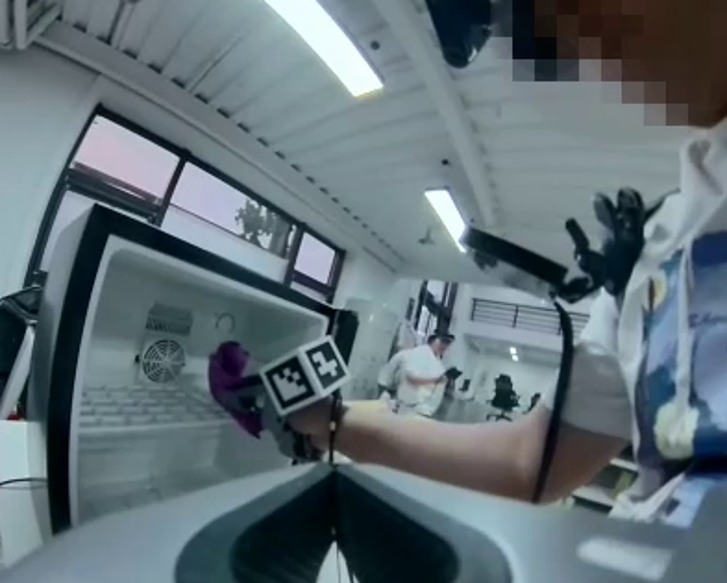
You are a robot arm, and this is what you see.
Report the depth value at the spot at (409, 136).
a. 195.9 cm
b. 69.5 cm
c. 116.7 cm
a.
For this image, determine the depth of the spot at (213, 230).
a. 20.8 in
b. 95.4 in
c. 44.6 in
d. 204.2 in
b.
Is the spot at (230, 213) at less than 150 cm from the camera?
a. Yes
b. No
b.
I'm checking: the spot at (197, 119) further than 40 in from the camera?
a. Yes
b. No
a.
